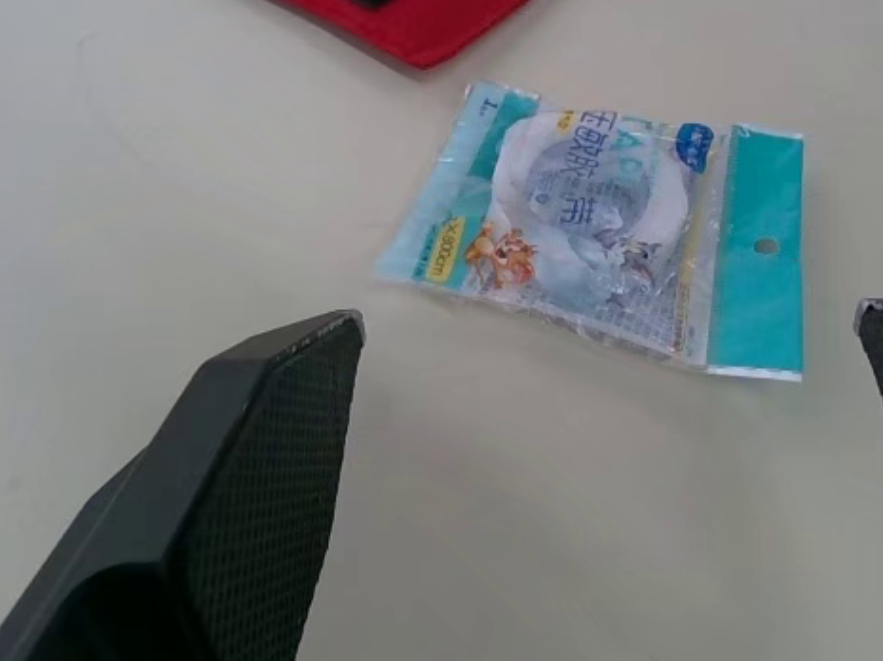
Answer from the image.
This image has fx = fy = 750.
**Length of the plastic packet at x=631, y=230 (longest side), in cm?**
9.1 centimeters

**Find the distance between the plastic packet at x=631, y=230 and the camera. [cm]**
17.0 centimeters

